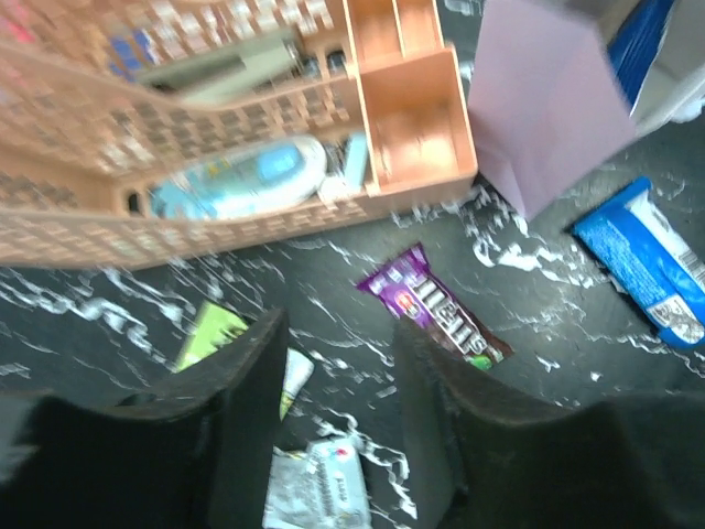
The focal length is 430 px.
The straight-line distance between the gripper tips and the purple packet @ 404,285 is 18.7 cm.
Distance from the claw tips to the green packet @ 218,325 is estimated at 4.2 cm.
